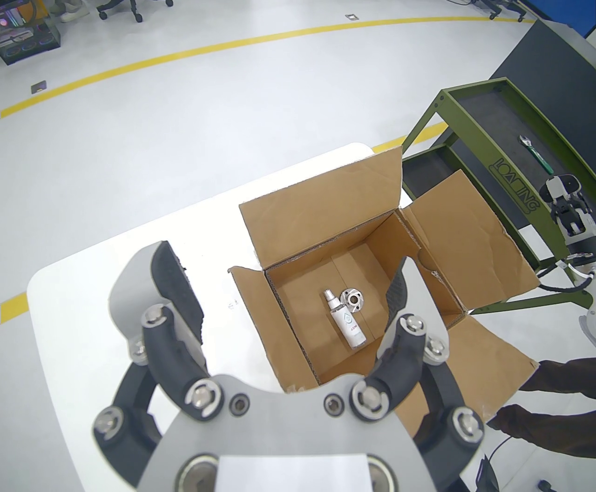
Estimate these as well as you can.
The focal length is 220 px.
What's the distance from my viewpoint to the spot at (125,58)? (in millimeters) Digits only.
1289
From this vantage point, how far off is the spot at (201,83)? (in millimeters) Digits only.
1332
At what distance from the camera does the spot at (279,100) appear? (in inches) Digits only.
55.3
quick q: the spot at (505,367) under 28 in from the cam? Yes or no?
Yes
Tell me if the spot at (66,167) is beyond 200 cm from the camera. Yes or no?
No
